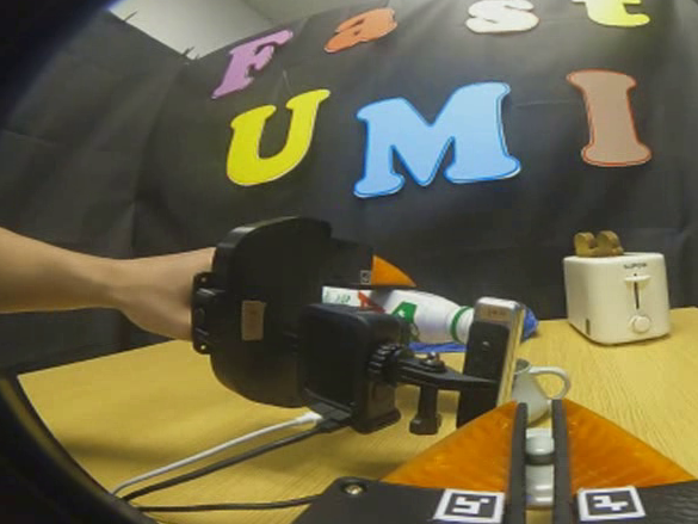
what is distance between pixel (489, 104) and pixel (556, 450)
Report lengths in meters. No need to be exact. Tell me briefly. Measured point to point, pixel (489, 104) and pixel (556, 450) are 0.81 m apart.
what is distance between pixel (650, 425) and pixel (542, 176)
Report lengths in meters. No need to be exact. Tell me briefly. Measured point to point, pixel (650, 425) and pixel (542, 176) are 0.60 m apart.
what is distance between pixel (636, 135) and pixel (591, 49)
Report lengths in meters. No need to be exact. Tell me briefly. Measured point to point, pixel (636, 135) and pixel (591, 49) are 0.28 m apart.
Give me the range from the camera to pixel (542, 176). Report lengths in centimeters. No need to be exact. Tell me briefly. The camera is separated from pixel (542, 176) by 66 cm.
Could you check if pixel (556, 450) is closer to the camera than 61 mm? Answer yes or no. no
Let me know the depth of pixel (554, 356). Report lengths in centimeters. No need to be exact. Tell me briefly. The estimated depth of pixel (554, 356) from the camera is 45 cm.
